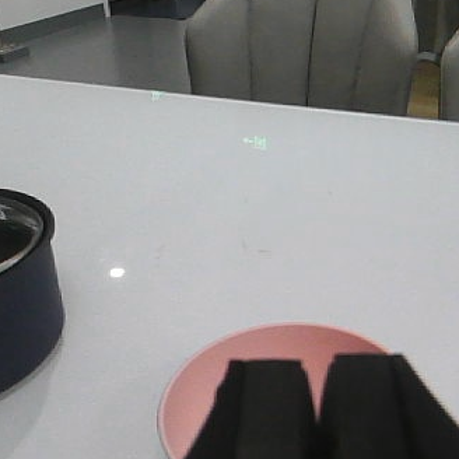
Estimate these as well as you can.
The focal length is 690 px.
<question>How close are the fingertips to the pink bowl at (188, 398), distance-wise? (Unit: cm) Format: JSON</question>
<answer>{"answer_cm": 28.2}</answer>
